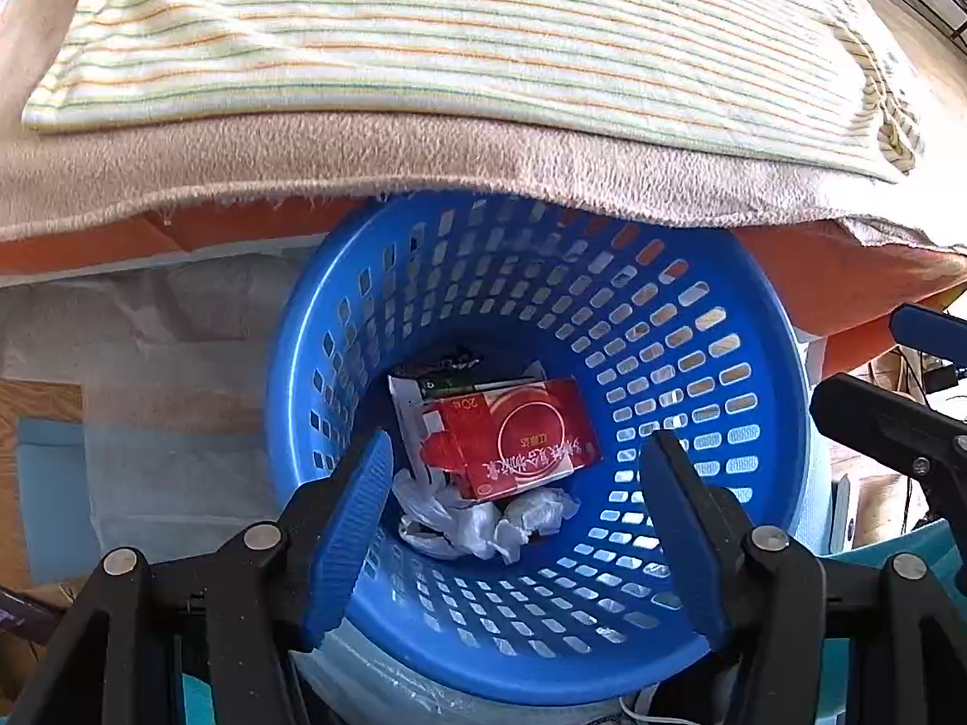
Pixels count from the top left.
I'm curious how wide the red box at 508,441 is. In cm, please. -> Approximately 7.7 centimeters.
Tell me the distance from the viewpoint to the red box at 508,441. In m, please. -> Approximately 0.355 meters.
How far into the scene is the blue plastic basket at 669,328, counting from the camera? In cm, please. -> Approximately 31.0 centimeters.
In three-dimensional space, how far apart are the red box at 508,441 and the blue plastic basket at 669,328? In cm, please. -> Approximately 13.8 centimeters.
